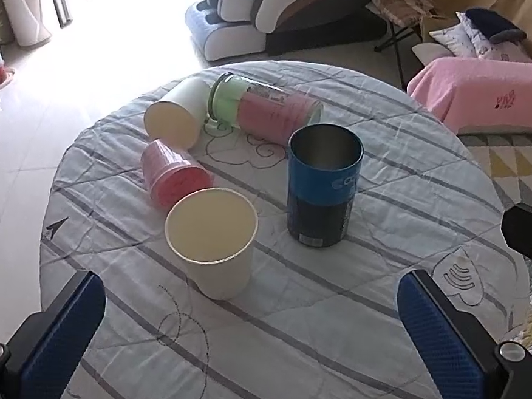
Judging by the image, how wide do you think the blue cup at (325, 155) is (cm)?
Approx. 6 cm

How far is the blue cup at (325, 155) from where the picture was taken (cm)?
Approx. 34 cm

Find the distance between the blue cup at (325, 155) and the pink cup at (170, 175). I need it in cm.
Approx. 15 cm

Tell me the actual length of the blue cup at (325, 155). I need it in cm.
Approx. 12 cm

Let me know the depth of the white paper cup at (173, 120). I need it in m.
Approx. 0.43 m

